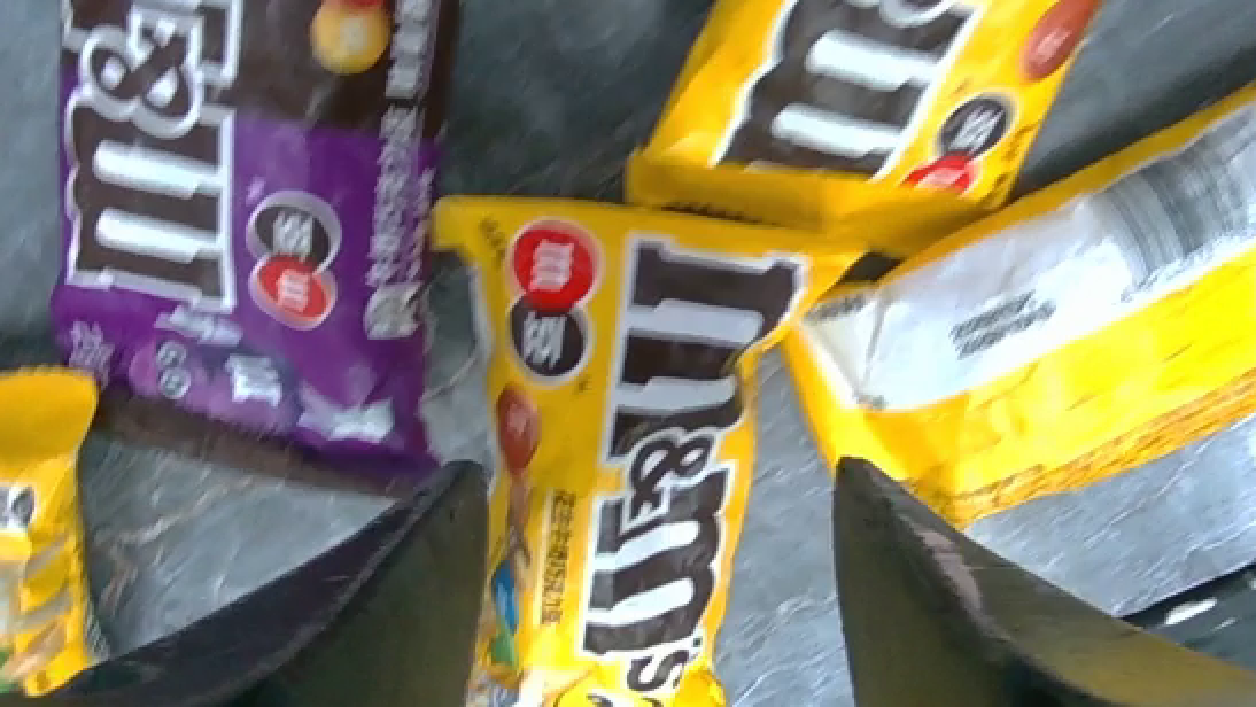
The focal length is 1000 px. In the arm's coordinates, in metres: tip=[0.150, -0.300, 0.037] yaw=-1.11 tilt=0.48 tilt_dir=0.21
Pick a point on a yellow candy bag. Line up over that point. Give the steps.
Yellow candy bag: at (634, 299)
Where the gripper would land: (653, 476)
Error right in the image: about -0.002 m
Error up in the image: about 0.029 m
Image right, in the arm's axes = (cos(yaw), sin(yaw)) = (cos(-1.11), sin(-1.11)) = (0.445, -0.896)
Image up, in the arm's axes = (-sin(yaw), cos(yaw)) = (0.896, 0.445)
Move = error right * image right + error up * image up = -0.002 * (0.445, -0.896) + 0.029 * (0.896, 0.445) = (0.025, 0.015) m
Target = tip + move = (0.150, -0.300) + (0.025, 0.015) = (0.175, -0.285) m
Length of the move = sqrt(0.025^2 + 0.015^2) = 0.029 m
Lined up to begin with (within 0.02 m)? 0.029 >= 0.02, so no
